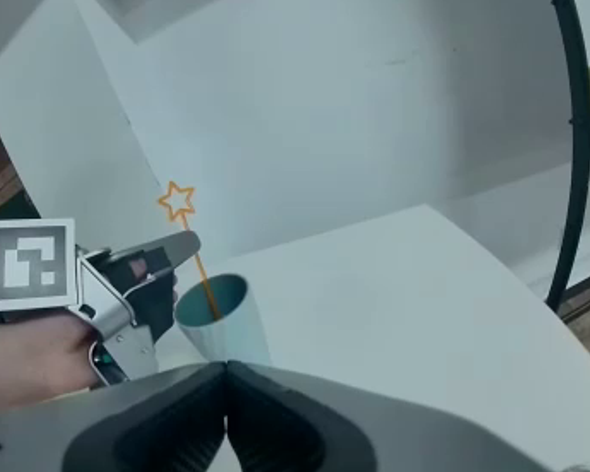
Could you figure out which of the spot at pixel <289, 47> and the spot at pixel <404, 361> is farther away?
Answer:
I think the spot at pixel <289, 47>.
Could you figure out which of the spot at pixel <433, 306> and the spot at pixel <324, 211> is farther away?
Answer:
I think the spot at pixel <324, 211>.
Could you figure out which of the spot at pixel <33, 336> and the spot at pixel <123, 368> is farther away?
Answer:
I think the spot at pixel <123, 368>.
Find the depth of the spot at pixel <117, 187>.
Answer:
Somewhere near 46.6cm.
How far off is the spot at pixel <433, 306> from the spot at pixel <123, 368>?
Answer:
Approximately 33.2cm.
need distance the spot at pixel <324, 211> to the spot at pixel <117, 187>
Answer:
Best guess: 52.3cm.
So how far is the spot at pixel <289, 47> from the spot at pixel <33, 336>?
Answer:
approx 68.2cm
